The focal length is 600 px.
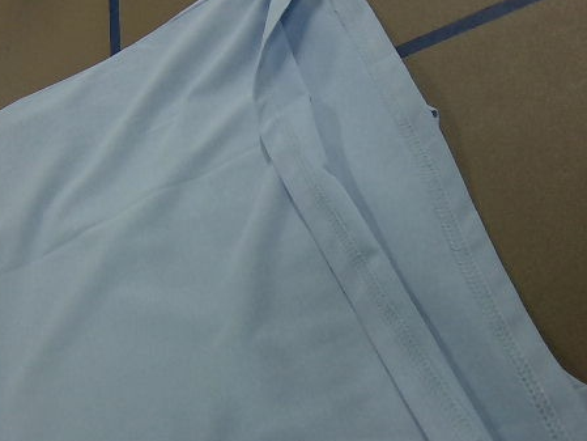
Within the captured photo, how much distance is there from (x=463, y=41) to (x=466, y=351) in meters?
0.180

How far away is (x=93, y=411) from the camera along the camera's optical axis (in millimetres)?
356

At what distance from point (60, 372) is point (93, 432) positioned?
0.049m

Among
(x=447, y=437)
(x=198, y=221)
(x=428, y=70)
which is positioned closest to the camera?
(x=447, y=437)

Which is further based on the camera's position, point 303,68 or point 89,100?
point 89,100

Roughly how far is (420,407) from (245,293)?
11.5cm

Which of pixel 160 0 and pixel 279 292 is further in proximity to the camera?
pixel 160 0

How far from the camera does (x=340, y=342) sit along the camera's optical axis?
0.310 m

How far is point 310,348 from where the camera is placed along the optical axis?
31.5 cm

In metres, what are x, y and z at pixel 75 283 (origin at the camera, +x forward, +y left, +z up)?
(0.401, 0.146, -0.042)

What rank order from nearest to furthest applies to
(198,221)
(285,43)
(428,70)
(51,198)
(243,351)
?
(243,351), (428,70), (198,221), (285,43), (51,198)

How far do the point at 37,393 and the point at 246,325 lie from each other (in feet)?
0.497

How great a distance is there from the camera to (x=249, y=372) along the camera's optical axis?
0.325 metres

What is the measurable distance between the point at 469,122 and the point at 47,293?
29.4 cm

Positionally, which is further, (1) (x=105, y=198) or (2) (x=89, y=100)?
(2) (x=89, y=100)

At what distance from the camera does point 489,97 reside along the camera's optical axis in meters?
0.333

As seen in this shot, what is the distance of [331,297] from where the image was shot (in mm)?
322

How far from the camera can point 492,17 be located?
1.155 feet

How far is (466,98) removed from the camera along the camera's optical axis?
13.32 inches

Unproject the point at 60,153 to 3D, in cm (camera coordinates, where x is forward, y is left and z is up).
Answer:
(46.1, 17.9, 5.1)

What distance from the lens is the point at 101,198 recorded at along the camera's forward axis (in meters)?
0.424

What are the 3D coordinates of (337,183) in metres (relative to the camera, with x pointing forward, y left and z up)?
(0.347, -0.025, 0.021)

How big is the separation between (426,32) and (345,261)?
15.1 centimetres
